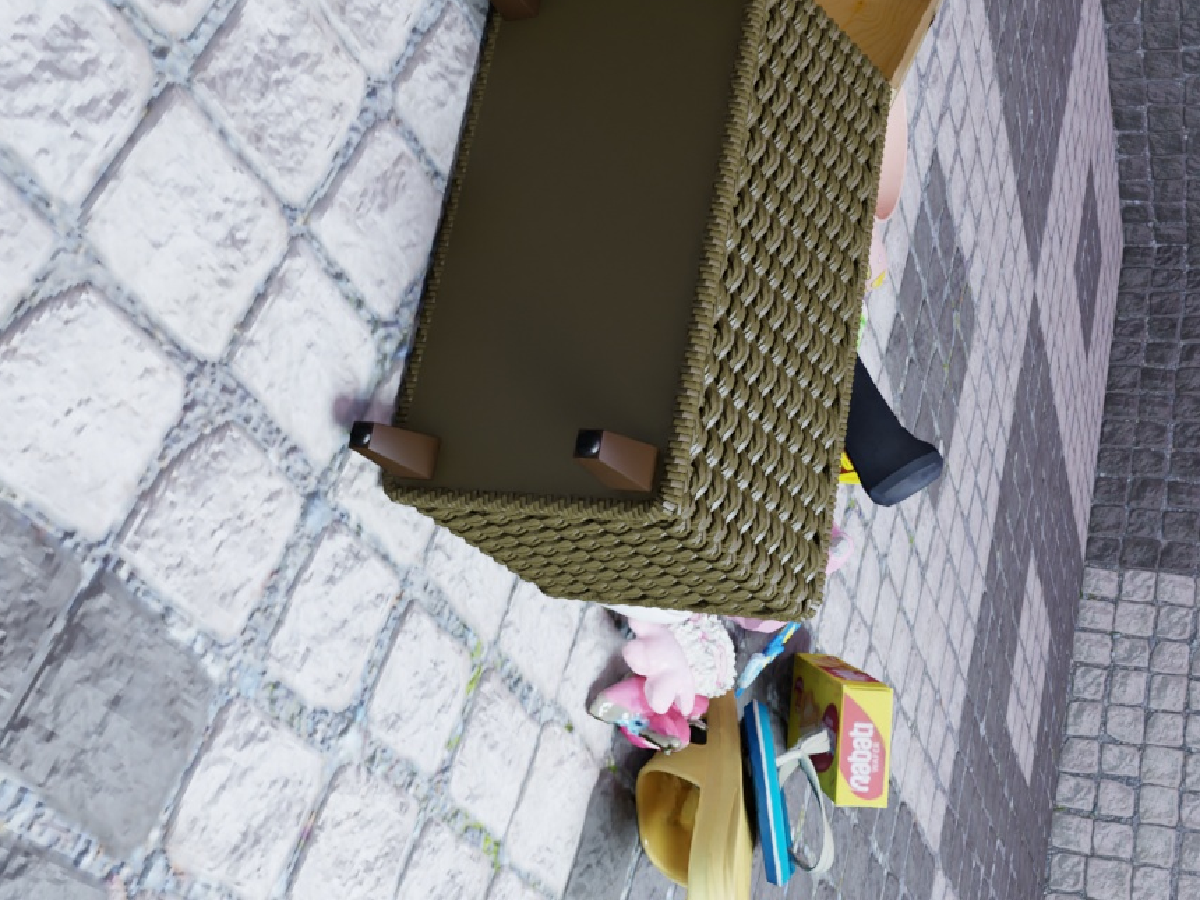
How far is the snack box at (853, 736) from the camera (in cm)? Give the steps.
Opposite edges: (839, 658), (839, 806)
Actual size parallel to the image plane: about 12.2 cm
Size in the image = 806 - 658 = 148 px
Focal length: about 1280 px
Distance from the camera = focal length * actual size / size in the image = 1280 * 12.2 / 148 = 105.5 cm
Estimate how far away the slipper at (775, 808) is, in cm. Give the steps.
Opposite edges: (757, 700), (781, 887)
Actual size parallel to the image plane: about 14.0 cm
Size in the image = sqrt((781 - 757)^2 + (887 - 700)^2) = 189 px
Distance from the camera = focal length * actual size / size in the image = 1280 * 14.0 / 189 = 94.8 cm
